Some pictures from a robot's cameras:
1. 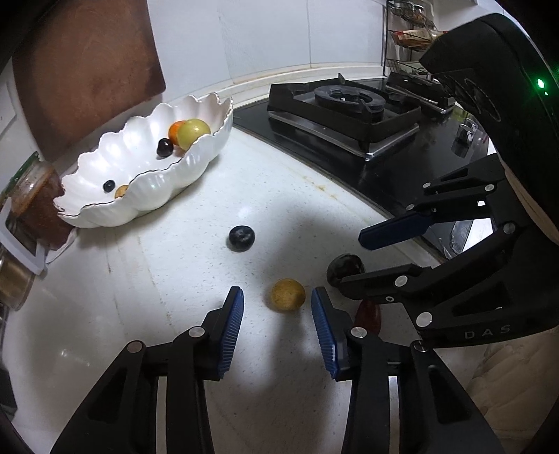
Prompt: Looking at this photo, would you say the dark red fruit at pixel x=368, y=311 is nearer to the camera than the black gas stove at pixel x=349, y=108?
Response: Yes.

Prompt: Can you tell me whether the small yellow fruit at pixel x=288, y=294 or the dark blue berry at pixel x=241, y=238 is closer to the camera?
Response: small yellow fruit

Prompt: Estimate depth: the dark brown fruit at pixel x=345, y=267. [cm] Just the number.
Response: 14.1

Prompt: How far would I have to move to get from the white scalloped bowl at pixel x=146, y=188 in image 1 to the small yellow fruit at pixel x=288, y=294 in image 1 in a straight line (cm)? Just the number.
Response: 14.4

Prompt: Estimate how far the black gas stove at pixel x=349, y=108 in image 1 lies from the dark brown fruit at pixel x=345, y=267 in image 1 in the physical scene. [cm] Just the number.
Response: 23.8

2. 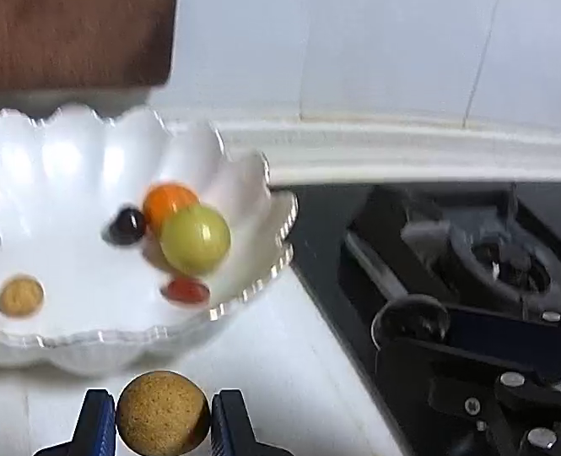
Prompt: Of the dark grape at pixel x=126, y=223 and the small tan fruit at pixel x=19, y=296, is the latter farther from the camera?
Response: No.

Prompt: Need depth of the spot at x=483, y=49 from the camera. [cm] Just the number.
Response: 59.5

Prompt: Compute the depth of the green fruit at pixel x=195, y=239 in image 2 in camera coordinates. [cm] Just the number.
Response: 33.9

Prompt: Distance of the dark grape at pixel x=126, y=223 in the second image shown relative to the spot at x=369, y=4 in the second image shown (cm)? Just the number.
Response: 33.9

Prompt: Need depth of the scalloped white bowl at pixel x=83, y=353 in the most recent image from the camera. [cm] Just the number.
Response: 22.5

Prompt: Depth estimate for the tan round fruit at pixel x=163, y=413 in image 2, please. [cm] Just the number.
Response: 10.9

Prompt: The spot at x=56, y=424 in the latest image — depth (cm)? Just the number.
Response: 24.7

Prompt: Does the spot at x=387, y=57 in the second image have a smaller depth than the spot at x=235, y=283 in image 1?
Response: No.

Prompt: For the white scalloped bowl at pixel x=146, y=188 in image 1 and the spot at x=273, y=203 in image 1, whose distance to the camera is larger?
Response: spot at x=273, y=203 in image 1

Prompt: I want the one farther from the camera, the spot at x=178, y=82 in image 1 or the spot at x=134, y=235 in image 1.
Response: spot at x=178, y=82 in image 1

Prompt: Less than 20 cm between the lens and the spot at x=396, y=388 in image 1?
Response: Yes.

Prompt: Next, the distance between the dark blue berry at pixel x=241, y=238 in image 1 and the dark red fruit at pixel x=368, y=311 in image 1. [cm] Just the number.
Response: 11.2

